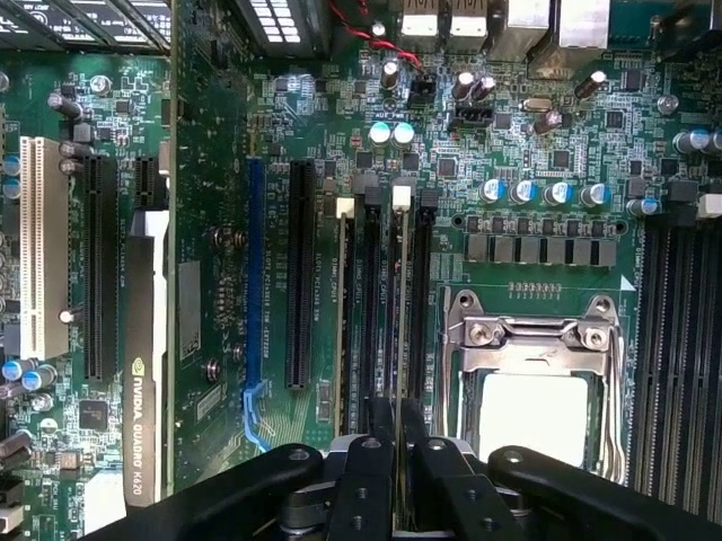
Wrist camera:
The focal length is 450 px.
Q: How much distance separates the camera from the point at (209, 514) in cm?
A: 8.0 centimeters
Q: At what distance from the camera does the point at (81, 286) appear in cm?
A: 18.2 centimeters
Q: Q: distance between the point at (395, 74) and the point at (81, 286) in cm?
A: 15.3 centimeters
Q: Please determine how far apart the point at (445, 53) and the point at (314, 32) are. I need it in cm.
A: 5.3 centimeters
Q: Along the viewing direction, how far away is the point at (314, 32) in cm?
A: 15.7 centimeters
